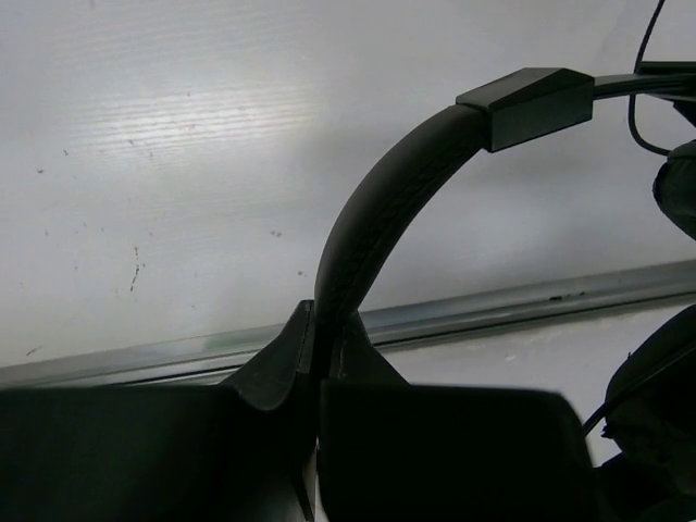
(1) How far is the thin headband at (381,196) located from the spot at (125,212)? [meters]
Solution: 0.311m
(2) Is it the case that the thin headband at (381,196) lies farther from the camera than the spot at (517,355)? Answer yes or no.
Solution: No
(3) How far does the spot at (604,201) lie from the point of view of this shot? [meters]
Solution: 0.379m
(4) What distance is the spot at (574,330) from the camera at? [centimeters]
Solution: 41.0cm
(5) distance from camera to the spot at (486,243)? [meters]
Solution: 0.380m
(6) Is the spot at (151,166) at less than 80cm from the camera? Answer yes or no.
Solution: Yes
